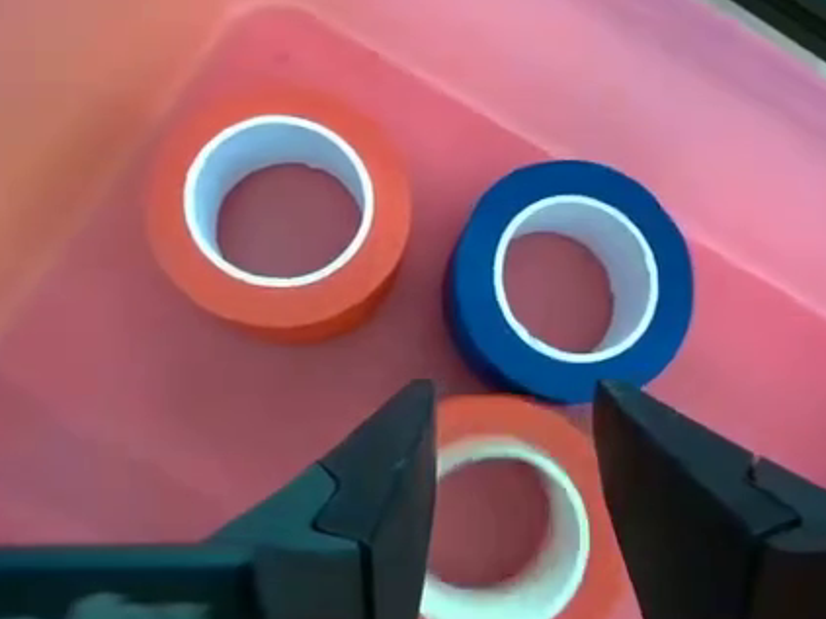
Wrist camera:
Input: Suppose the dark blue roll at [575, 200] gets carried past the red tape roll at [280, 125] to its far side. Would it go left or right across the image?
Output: Left
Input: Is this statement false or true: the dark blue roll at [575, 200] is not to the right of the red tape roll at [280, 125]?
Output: False
